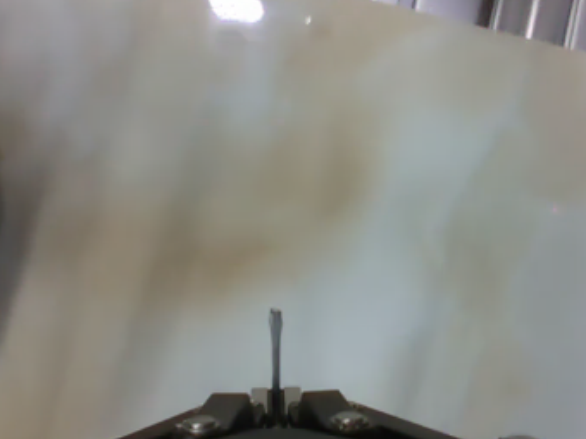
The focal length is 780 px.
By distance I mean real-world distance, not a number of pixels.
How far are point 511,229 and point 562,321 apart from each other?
0.05 metres

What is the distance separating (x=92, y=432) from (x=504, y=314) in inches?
7.65

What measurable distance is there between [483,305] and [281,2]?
17.2 cm

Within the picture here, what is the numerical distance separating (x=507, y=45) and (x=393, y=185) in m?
0.09

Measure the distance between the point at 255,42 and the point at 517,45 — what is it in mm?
129

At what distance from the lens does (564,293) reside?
374mm

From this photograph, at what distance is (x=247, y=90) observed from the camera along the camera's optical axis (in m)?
0.36

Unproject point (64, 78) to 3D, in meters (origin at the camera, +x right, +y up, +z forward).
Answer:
(-0.104, 0.064, 0.351)

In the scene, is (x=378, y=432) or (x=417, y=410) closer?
(x=378, y=432)

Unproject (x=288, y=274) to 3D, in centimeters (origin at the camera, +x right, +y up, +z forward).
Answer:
(-0.2, -2.5, 35.8)

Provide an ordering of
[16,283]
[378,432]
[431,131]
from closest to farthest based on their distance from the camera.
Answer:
[378,432] < [16,283] < [431,131]

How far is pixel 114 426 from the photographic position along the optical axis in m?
0.34

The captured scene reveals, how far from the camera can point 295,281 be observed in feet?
1.18

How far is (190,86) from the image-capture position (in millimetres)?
358

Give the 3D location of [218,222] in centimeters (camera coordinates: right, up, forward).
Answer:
(-3.4, -0.2, 35.6)

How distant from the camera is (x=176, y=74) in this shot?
0.36 metres

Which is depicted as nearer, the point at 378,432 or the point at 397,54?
the point at 378,432

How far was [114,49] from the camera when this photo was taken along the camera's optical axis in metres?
0.35

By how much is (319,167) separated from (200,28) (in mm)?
86

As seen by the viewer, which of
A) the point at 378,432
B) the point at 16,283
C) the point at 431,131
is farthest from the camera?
the point at 431,131

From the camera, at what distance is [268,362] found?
354mm

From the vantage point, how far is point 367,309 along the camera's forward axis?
36.2 cm

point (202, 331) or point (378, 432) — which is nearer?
point (378, 432)
